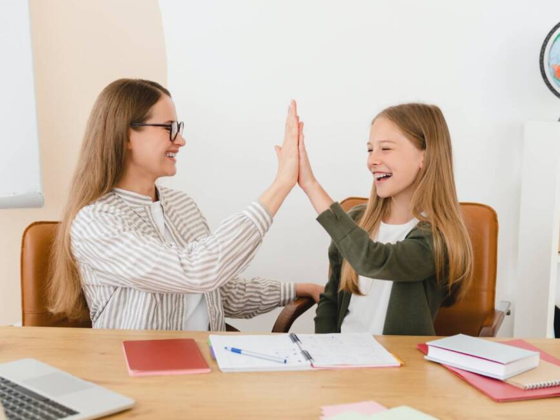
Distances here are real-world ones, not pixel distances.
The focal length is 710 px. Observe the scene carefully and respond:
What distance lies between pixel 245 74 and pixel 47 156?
863 mm

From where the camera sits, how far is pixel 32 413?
1.19 metres

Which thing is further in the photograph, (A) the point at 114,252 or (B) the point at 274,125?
(B) the point at 274,125

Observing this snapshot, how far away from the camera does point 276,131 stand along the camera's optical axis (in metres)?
2.95

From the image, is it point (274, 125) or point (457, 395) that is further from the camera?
point (274, 125)

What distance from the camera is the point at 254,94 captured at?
9.61ft

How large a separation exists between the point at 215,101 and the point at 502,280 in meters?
1.41

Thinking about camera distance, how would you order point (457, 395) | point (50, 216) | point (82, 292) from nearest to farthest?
point (457, 395), point (82, 292), point (50, 216)

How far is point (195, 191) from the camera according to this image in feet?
9.72

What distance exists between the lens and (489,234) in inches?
91.1

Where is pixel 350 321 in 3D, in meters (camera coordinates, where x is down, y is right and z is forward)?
(0.33, 0.21, 2.14)

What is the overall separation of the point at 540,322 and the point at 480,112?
0.88m

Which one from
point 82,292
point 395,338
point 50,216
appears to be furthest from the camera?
point 50,216

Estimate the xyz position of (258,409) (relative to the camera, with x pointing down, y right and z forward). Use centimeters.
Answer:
(35, -4, 125)

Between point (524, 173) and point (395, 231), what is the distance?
0.92 m

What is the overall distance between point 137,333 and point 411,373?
66 cm

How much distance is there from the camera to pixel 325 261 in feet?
9.89

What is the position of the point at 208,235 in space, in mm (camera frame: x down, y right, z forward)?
(82, -233, 2305)

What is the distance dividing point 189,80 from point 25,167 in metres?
0.73

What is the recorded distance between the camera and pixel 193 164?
295 centimetres

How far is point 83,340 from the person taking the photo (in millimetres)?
1636

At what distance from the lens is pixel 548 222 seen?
2.75 m
